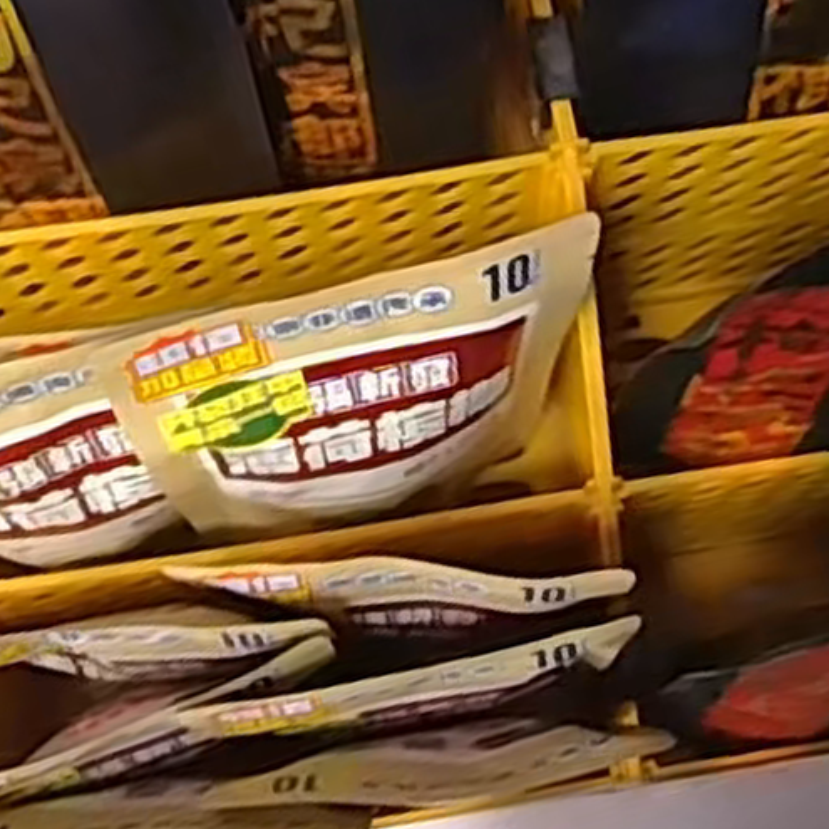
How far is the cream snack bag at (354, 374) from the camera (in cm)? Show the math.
Edge pixels: (116, 413), (592, 284)
Physical size ~ 16.2 cm
Apparent size = sqrt((592 - 116)**2 + (413 - 284)**2) = 493 px
Focal length ~ 1320 px
Depth = focal length * physical size / apparent size = 1320 * 16.2 / 493 = 43.4 cm
